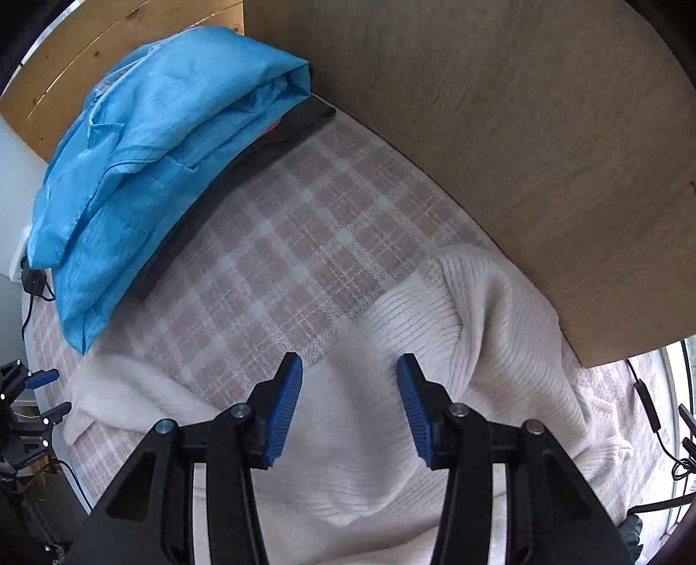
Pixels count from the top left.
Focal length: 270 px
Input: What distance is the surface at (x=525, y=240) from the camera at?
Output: Around 0.146 m
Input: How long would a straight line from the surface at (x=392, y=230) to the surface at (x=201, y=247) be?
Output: Around 0.150 m
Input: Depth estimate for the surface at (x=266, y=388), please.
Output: Around 0.091 m
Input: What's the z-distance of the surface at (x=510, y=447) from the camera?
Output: Around 0.060 m
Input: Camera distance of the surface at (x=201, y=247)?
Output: Around 0.191 m
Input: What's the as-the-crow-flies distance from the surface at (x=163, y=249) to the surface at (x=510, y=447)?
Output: Around 0.264 m
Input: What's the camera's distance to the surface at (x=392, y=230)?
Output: Around 0.182 m
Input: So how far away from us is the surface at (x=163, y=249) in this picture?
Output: Around 0.192 m
